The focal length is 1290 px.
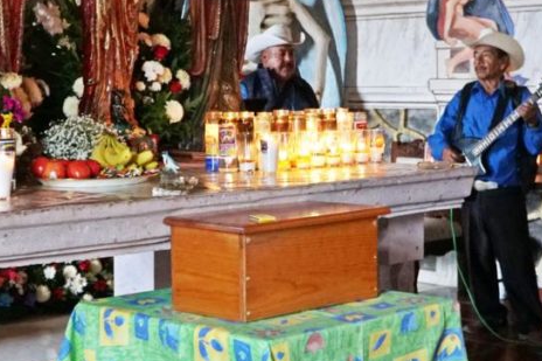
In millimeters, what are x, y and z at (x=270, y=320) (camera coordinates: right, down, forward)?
(-2, 428, 3932)

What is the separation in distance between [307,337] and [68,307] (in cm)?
512

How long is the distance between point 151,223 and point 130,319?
53cm

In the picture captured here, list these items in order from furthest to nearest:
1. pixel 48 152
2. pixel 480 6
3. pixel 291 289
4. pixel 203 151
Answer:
1. pixel 480 6
2. pixel 203 151
3. pixel 48 152
4. pixel 291 289

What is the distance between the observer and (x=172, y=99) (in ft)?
21.7

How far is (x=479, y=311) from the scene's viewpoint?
8447mm

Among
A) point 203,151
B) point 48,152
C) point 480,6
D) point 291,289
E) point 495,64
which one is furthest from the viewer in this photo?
point 480,6

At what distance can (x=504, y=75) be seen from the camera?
26.9ft

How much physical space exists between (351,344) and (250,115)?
219 cm

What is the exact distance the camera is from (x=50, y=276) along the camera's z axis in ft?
27.2

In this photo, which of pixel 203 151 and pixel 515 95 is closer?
pixel 203 151

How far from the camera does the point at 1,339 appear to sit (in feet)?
26.0

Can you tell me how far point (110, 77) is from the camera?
242 inches

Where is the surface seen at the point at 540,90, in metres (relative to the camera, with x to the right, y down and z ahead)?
(1.61, -0.54, 7.83)

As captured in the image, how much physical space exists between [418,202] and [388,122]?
4.69 metres

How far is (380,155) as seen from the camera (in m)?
6.51

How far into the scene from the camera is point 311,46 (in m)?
10.5

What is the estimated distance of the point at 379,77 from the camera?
410 inches

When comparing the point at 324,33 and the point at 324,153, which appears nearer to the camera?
the point at 324,153

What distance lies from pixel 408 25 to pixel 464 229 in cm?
237

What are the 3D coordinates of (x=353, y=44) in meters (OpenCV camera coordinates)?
(0.67, -1.10, 10.59)

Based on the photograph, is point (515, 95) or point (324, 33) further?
point (324, 33)

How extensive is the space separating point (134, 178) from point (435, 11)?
17.3ft
